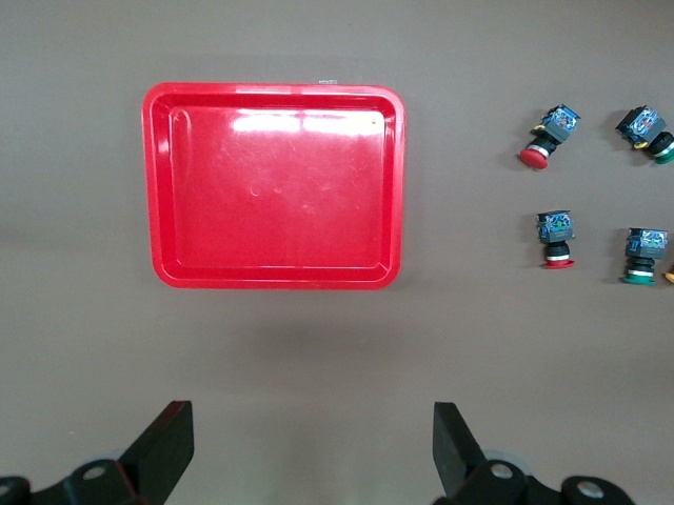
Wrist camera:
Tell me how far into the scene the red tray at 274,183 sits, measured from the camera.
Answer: 55.3 cm
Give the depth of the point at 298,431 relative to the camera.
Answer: 62.9 cm
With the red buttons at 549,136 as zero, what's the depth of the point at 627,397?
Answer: 10.1 cm
